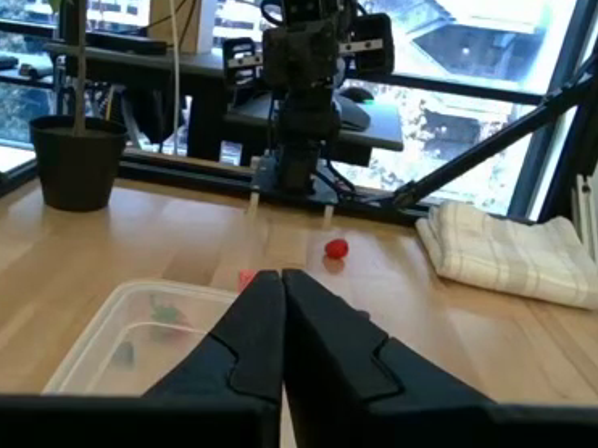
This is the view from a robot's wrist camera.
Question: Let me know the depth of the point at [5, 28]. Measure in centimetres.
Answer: 227.2 centimetres

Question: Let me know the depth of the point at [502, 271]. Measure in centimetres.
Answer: 56.8 centimetres

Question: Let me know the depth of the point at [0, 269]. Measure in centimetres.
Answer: 42.9 centimetres

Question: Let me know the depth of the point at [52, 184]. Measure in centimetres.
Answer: 56.4 centimetres

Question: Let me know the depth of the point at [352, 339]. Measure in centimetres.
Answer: 7.6 centimetres

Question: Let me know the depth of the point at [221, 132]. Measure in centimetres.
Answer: 88.3 centimetres

